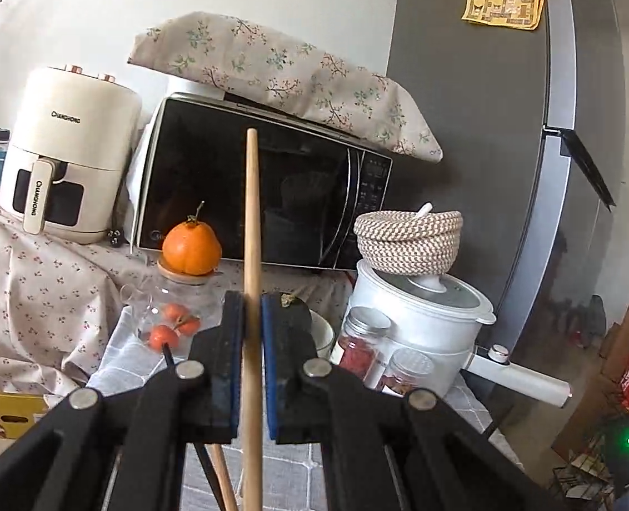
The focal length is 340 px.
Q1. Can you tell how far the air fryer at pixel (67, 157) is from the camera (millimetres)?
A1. I'd say 414 millimetres.

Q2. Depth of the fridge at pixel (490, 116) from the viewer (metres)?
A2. Somewhere near 0.633 metres.

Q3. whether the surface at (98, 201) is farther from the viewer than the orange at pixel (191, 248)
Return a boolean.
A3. True

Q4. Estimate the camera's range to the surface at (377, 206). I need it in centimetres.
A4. Approximately 66.9 centimetres.

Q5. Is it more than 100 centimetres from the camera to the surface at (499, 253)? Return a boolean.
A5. False

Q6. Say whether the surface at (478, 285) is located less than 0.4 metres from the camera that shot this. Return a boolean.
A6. False

